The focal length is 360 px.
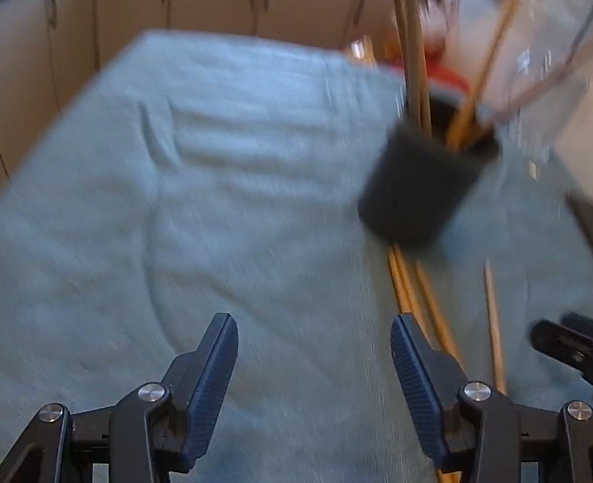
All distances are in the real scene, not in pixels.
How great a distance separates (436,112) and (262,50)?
0.335m

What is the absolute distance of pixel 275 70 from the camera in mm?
435

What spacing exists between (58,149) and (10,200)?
70mm

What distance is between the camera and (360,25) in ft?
4.100

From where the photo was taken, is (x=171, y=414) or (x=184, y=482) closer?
(x=171, y=414)

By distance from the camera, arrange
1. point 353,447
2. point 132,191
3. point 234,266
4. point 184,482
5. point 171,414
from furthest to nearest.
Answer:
point 132,191 → point 234,266 → point 353,447 → point 184,482 → point 171,414

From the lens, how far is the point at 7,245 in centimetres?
19.7

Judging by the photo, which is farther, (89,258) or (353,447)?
(89,258)

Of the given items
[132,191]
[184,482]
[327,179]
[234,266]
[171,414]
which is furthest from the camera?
[327,179]

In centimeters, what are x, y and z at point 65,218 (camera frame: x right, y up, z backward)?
(-17.0, 1.5, -22.4)

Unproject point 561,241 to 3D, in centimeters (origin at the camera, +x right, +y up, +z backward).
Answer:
(30.1, -0.3, -33.1)

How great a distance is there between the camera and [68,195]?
238mm

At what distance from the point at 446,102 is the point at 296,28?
1.274m

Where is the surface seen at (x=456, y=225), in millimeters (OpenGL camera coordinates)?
(147, 14, -308)

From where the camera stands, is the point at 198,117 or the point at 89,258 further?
the point at 198,117

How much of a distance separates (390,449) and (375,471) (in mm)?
16

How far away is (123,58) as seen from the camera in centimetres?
39.6

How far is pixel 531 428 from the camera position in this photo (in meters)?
0.063

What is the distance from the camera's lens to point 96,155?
10.68 inches

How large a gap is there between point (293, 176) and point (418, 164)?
11.6 cm

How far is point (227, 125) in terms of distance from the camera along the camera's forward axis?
0.332 m

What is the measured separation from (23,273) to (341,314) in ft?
0.706

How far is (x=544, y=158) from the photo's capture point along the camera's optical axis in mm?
463
